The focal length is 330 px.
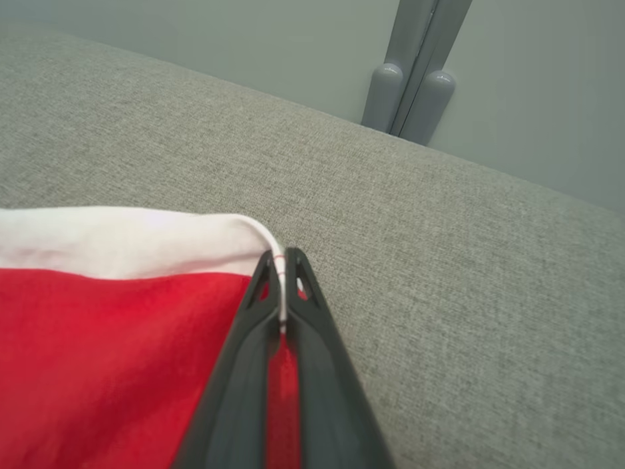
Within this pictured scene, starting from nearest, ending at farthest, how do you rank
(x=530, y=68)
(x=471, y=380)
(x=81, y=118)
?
(x=471, y=380) < (x=81, y=118) < (x=530, y=68)

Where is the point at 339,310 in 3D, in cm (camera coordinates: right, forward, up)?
(0.9, 11.2, -2.5)

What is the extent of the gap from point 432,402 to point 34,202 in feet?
0.531

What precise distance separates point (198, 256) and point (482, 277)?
102 millimetres

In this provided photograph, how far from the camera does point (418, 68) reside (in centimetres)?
38.5

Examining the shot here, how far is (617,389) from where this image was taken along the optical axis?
109 mm

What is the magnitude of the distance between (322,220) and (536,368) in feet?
0.275

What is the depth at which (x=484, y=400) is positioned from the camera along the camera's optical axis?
103 millimetres

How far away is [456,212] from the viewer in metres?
0.142

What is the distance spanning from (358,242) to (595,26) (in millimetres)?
348

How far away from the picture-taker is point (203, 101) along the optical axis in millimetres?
166

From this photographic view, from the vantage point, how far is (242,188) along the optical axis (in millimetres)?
135

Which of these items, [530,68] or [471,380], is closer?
[471,380]

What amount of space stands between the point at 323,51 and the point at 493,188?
12.53 inches

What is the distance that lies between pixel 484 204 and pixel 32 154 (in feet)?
0.660

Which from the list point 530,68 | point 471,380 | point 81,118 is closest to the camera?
point 471,380

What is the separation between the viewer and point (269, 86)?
451 mm

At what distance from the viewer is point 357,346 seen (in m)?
0.107

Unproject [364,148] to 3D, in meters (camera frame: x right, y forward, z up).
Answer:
(0.024, 0.160, 0.041)

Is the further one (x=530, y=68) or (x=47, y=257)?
(x=530, y=68)

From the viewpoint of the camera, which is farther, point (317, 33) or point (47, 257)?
point (317, 33)

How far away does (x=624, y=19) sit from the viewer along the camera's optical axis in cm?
29.3

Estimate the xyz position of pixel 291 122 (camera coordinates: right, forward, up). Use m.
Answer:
(-0.011, 0.165, 0.056)
